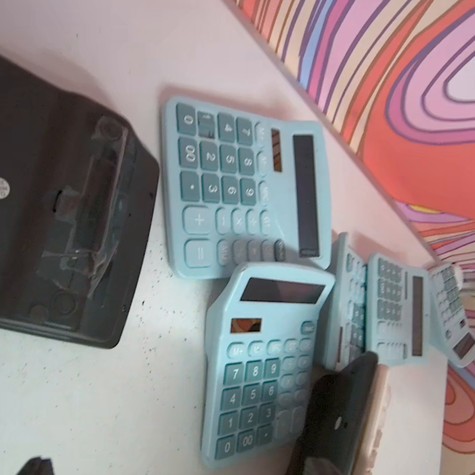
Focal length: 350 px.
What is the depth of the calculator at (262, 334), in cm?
24.7
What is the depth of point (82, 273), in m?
0.181
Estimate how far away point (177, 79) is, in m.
0.255
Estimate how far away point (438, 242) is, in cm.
61.2
